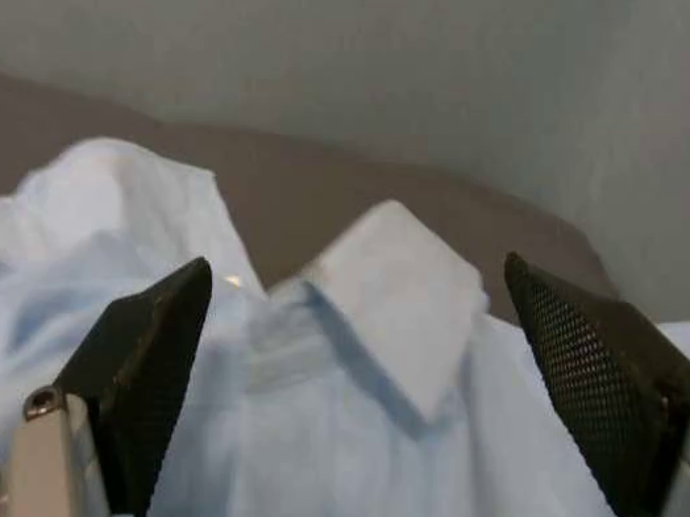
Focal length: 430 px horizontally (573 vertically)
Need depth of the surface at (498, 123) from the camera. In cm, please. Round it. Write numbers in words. Forty-eight centimetres
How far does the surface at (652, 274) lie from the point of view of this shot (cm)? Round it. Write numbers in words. Forty-two centimetres
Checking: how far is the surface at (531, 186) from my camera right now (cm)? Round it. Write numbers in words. Fifty-two centimetres
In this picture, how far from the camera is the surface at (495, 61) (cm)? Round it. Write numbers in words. Forty-four centimetres
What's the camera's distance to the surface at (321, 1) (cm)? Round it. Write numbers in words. Forty centimetres
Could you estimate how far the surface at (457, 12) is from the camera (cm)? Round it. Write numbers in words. Forty-two centimetres
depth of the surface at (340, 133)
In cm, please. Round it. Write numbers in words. Forty-six centimetres
